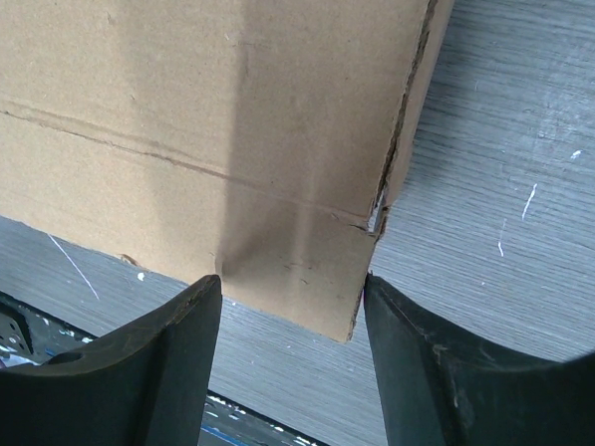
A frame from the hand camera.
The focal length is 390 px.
camera to the paper box at (200, 101) distance pls
Roughly is fine.
Answer: 12 cm
Depth estimate for point (329, 73), please. Roughly is fine.
Answer: 11 cm
Tell me the distance between the camera and point (556, 57). Roughly is fine.
Answer: 14 cm
what's the real distance point (12, 254) to the paper box at (200, 101)
Roughly is fine.
Answer: 33 cm
